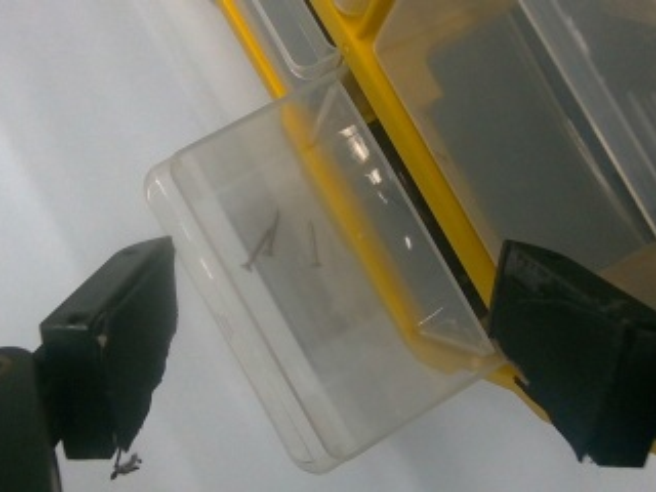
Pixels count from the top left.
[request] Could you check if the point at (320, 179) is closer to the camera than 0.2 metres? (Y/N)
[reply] N
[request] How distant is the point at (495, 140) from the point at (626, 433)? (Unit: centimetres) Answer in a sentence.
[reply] The point at (626, 433) and the point at (495, 140) sit about 9.9 centimetres from each other.
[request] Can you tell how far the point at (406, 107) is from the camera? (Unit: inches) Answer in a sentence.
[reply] Looking through the camera, the point at (406, 107) is about 5.6 inches away.
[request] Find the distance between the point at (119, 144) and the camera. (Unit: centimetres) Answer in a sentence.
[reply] The distance from the camera to the point at (119, 144) is 24.2 centimetres.
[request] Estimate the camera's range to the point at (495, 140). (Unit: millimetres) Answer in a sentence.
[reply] The point at (495, 140) lies at roughly 149 millimetres from the camera.
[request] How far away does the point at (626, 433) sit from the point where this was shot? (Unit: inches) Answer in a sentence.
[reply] The camera is separated from the point at (626, 433) by 2.9 inches.
